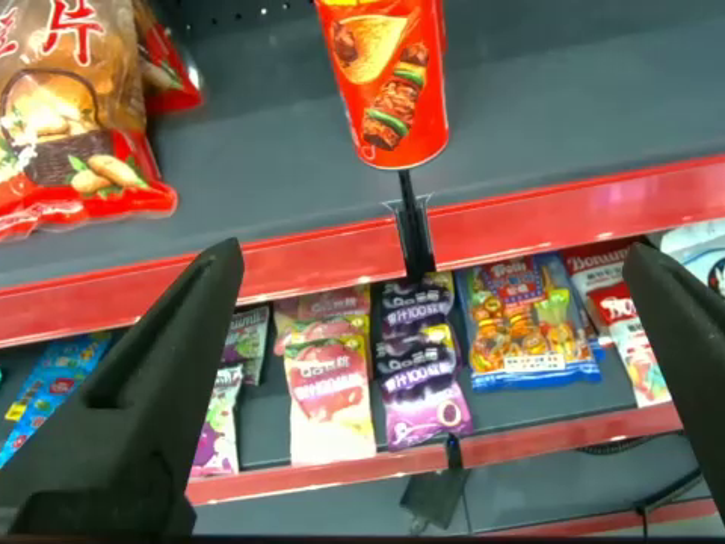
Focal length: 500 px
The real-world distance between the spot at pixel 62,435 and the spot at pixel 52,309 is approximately 13in.
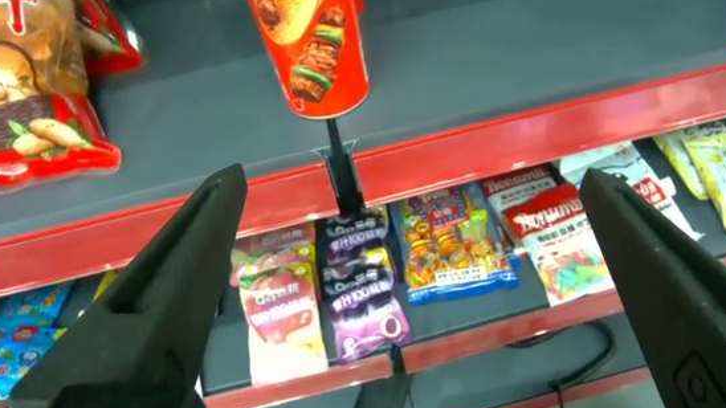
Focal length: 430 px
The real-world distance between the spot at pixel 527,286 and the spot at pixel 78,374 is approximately 26in.
